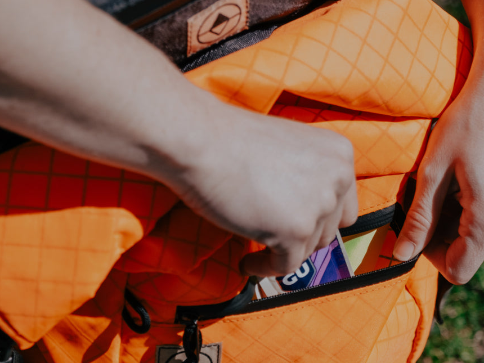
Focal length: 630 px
Give the depth of the black zipper tape located at (312, 291) relative to the camera. In cm, please. -> 39.3 cm
